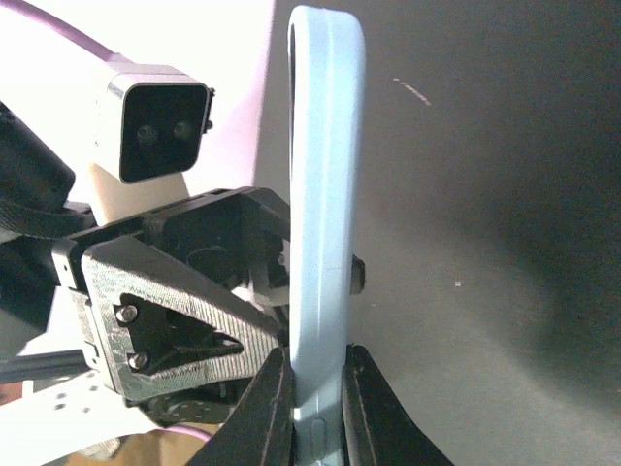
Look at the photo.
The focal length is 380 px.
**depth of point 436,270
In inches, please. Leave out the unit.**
8.2

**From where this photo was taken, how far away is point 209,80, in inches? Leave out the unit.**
21.3

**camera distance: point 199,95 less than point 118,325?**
No.

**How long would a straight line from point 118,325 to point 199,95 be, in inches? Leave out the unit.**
4.0

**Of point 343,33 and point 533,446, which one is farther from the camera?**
point 533,446

